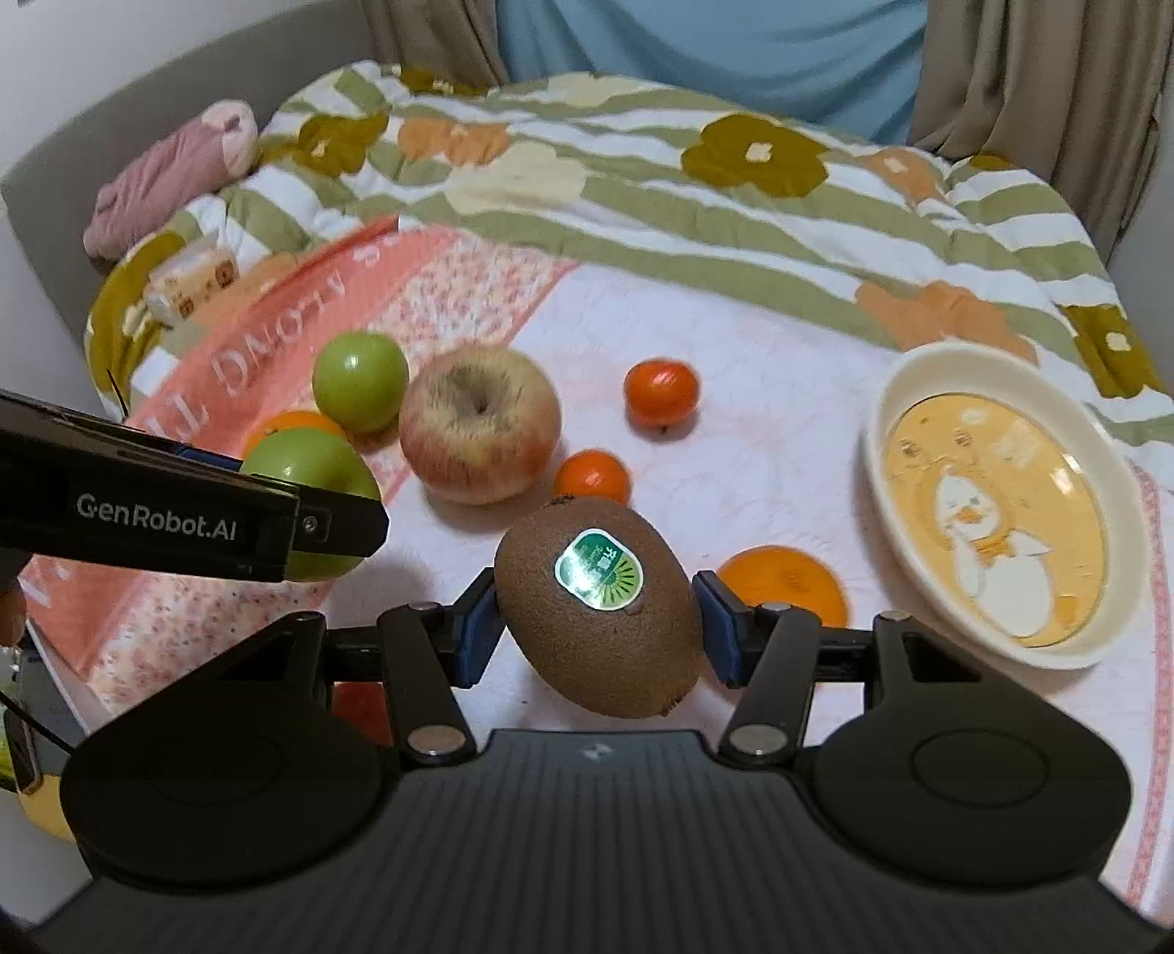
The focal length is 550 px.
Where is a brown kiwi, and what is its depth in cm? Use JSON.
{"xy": [629, 660], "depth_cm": 11.2}
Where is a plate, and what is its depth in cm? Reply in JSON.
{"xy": [1009, 501], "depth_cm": 23.6}
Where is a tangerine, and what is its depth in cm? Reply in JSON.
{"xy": [764, 574], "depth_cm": 18.7}
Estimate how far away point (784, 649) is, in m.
0.080
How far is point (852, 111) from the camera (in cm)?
110.1
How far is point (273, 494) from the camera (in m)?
0.092
